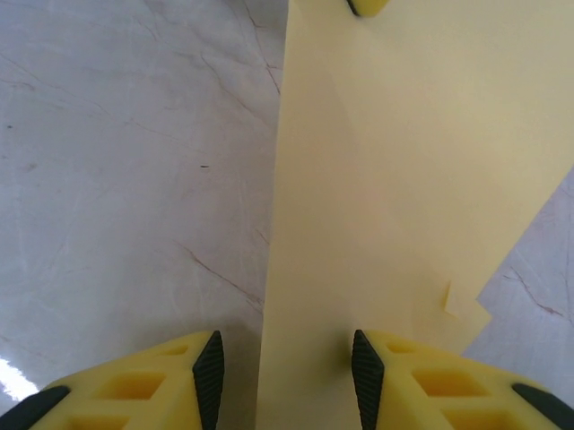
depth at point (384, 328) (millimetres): 112
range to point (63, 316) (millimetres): 88
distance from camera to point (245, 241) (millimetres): 105
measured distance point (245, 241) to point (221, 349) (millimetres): 31
